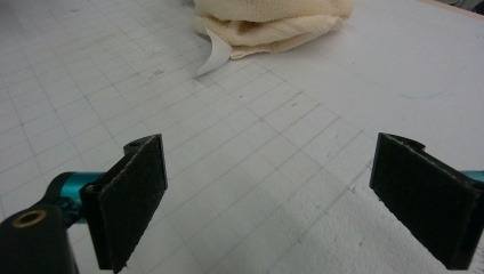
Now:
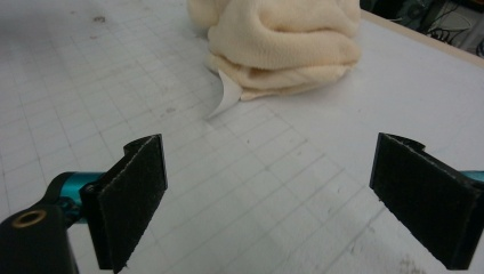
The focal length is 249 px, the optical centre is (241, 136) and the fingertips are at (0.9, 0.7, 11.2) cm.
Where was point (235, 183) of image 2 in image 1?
[230, 134]
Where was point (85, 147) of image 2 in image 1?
[70, 111]
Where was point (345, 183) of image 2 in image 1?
[342, 127]
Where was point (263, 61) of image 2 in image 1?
[251, 12]
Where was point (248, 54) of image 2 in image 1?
[235, 5]
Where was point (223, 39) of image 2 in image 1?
out of view
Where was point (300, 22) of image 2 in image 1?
out of view
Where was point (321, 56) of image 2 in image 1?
[311, 5]
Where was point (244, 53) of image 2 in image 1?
[231, 4]
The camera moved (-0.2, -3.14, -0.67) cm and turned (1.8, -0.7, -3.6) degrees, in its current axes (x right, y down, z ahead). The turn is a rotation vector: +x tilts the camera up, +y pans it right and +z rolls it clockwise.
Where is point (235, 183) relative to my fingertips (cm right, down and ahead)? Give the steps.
Same point in image 1: (230, 134)
Lens distortion: small
With the camera's turn undone = (230, 134) rotated by (-1.8, 0.7, 3.6) degrees = (233, 141)
Disparity in y = 141 − 183 = -42 px
Pixels from centre = 141 − 136 = 5 px
Depth = (focal length × move down − pixels from centre × move ahead) ÷ disparity = (249 × (-3.14) − 5 × (-0.67)) ÷ (-42) = (-781.86 − (-3.35)) ÷ (-42) = -778.51 ÷ (-42) = 18.5 cm
Right of the camera = (x − centre x) × depth ÷ focal length = (235 − 241) × 18.5 ÷ 249 = -0.4 cm
Down from the camera = (y − centre y) × depth ÷ focal length = (183 − 136) × 18.5 ÷ 249 = 3.5 cm
Offset = (right, down, depth) − fingertips = (-0.4, 3.5, 18.5) − (0.9, 0.7, 11.2) = (-1.3, 2.8, 7.3) cm
Would closing now pinch that exact spot? no
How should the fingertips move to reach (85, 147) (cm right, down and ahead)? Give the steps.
Same point in image 1: (70, 111)
Lens distortion: small
With the camera's turn undone = (70, 111) rotated by (-1.8, 0.7, 3.6) degrees = (77, 109)
Disparity in y = 109 − 147 = -38 px
Pixels from centre = 109 − 136 = -27 px
Depth = (focal length × move down − pixels from centre × move ahead) ÷ disparity = (249 × (-3.14) − (-27) × (-0.67)) ÷ (-38) = (-781.86 − 18.09) ÷ (-38) = -799.95 ÷ (-38) = 21.1 cm
Right of the camera ≈ -13.4 cm
Down from the camera ≈ 1.0 cm
Offset = (right, down, depth) − fingertips = (-13.4, 1.0, 21.1) − (0.9, 0.7, 11.2) = (-14.3, 0.3, 9.9) cm
Would closing now pinch that exact spot? no
